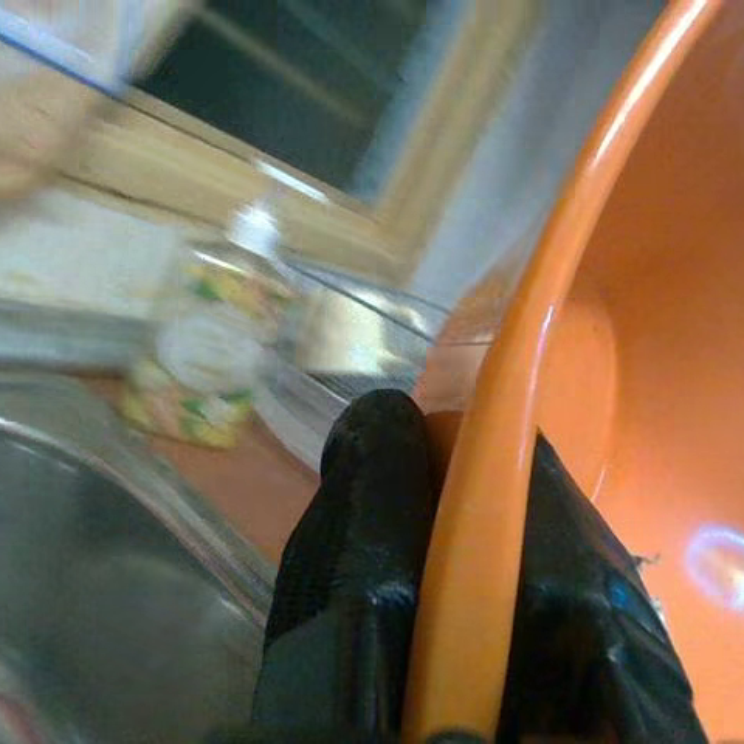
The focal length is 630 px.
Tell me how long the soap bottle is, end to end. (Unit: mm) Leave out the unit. 158
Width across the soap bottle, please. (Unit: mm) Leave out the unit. 71
